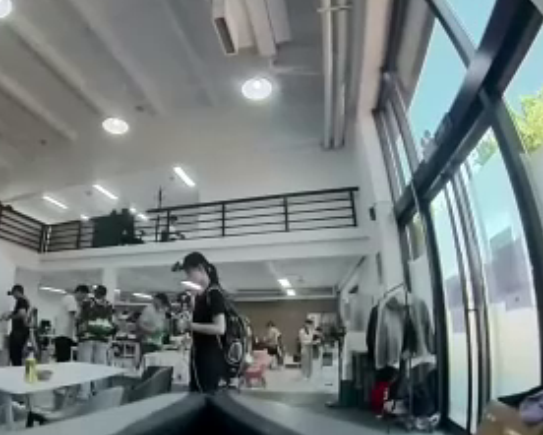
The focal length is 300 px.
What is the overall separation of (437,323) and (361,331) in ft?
5.10

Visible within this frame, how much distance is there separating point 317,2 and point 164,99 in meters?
3.31

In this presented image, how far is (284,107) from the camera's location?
571.8cm

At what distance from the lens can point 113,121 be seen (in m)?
5.08

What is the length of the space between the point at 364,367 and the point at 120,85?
6.35 metres

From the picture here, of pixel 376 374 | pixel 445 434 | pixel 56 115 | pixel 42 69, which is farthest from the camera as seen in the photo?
pixel 56 115

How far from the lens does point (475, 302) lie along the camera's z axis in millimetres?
2206

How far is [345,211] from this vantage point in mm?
5241

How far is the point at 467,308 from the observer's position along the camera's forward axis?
2.29m

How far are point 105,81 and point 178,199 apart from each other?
2749mm

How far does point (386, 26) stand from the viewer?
339.4 centimetres

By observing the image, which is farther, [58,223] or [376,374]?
[58,223]

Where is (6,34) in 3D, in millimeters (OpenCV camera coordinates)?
(-3965, -3093, 3192)

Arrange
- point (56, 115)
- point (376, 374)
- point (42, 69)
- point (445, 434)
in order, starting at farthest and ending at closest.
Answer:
point (56, 115) → point (42, 69) → point (376, 374) → point (445, 434)

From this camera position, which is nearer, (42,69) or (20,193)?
(42,69)

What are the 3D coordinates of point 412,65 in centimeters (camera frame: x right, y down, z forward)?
(172.4, -181.0, 337.1)

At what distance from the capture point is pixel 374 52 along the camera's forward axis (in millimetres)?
3746

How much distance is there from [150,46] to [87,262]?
172.29 inches

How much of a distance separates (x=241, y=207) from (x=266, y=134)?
1.49m

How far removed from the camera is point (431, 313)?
300.1 centimetres

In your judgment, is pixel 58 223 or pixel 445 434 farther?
pixel 58 223

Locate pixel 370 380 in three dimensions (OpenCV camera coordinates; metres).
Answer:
(1.412, 2.145, 3.666)

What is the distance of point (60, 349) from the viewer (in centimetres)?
332.7
